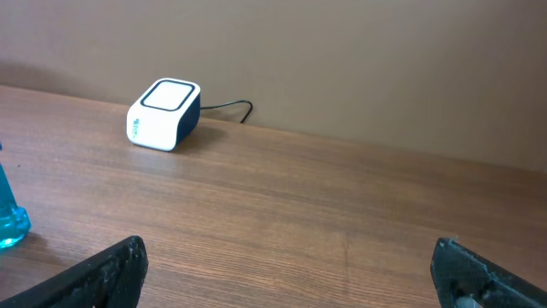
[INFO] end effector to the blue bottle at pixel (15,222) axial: 6.0 in
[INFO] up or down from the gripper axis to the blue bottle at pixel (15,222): Down
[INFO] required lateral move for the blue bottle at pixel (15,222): Left
